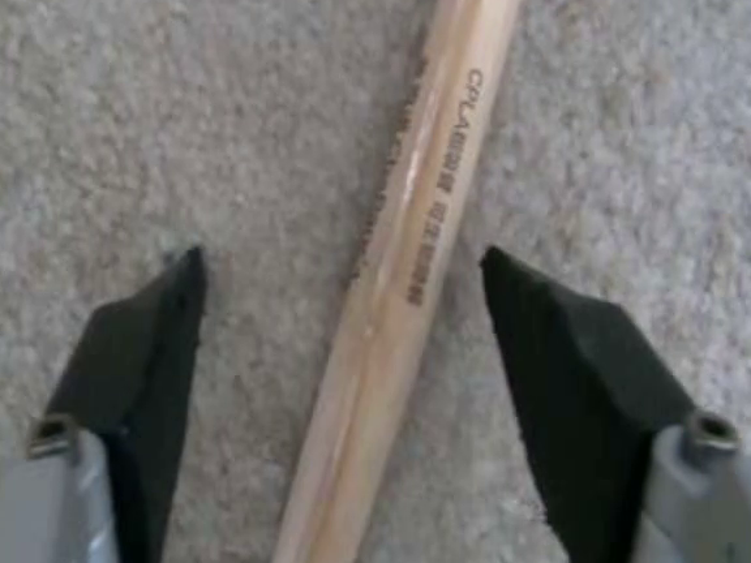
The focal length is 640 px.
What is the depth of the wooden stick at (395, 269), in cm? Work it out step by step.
Real size ≈ 1.7 cm
Edge pixels: (359, 259), (442, 284)
Size in the image = √((442 - 359)² + (284 - 259)²) = 87 px
Distance = focal length · real size / size in the image = 640 · 1.7 / 87 = 12.5 cm
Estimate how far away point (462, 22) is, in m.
0.128
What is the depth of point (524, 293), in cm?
11.1
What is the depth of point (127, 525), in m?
0.086
